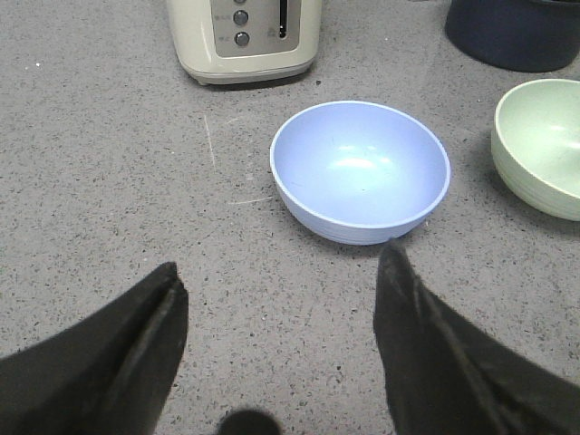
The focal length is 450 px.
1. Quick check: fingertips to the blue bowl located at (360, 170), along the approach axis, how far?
274 mm.
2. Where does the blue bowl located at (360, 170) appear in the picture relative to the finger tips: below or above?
Above.
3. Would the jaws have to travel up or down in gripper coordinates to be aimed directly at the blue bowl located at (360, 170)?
Down.
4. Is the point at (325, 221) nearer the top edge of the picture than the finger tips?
Yes.
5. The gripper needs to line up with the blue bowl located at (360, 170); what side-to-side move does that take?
65 mm to the right.
